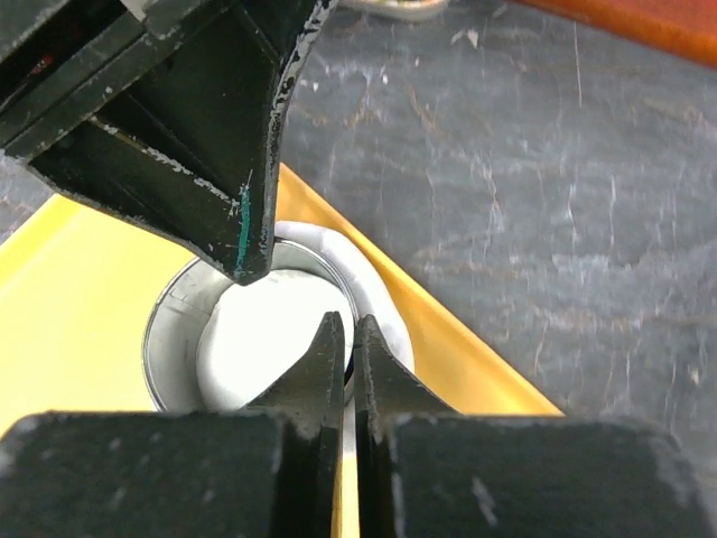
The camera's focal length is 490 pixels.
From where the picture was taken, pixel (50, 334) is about 8 in away.
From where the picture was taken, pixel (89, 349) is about 8 in away.
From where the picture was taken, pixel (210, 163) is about 5 in away.
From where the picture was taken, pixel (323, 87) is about 9 in away.
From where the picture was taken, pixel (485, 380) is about 7 in away.
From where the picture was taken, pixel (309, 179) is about 8 in away.
